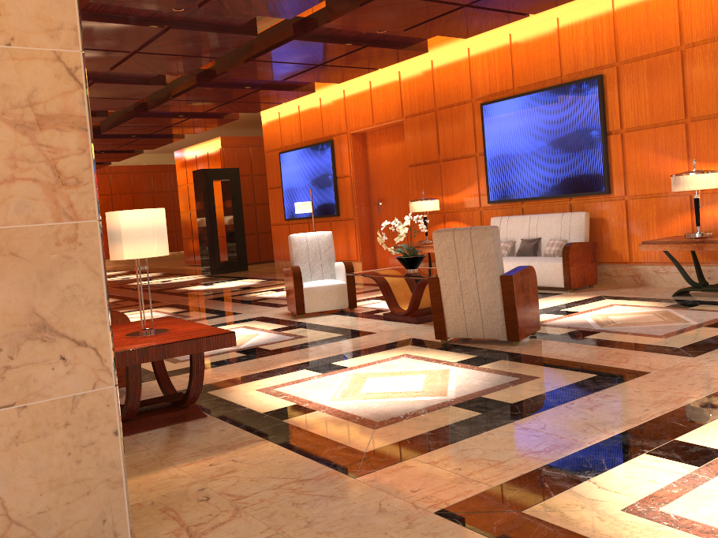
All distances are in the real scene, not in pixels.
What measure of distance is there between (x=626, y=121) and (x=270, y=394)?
5.84 metres

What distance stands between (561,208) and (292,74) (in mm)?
4339

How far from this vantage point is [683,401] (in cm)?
375

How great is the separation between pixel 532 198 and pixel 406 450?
6.73 metres

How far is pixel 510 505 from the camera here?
266 centimetres

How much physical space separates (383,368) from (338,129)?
28.1 ft

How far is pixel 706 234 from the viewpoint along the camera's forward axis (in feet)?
23.0

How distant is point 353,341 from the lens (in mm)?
6338

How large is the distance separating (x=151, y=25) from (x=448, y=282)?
425cm

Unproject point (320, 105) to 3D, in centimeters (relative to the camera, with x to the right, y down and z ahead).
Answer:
(-74, -317, 1342)

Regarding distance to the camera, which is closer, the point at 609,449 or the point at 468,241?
the point at 609,449

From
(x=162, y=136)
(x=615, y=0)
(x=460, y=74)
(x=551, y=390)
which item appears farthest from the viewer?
(x=162, y=136)

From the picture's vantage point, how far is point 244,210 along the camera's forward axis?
62.4 feet

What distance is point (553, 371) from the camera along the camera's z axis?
4.62m

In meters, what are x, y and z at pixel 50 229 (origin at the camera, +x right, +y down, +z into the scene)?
(-1.06, -0.13, 2.39)

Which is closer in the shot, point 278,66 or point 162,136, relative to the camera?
point 278,66

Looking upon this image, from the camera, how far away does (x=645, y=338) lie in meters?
5.40

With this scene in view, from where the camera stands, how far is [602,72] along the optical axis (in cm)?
845

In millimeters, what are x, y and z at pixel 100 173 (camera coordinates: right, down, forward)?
(-9706, -3573, 26121)

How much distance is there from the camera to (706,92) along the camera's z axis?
24.5 ft

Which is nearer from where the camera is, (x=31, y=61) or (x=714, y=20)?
(x=31, y=61)

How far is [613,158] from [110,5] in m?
5.91

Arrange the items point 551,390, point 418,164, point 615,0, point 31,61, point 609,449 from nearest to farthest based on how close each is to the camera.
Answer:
point 31,61 → point 609,449 → point 551,390 → point 615,0 → point 418,164
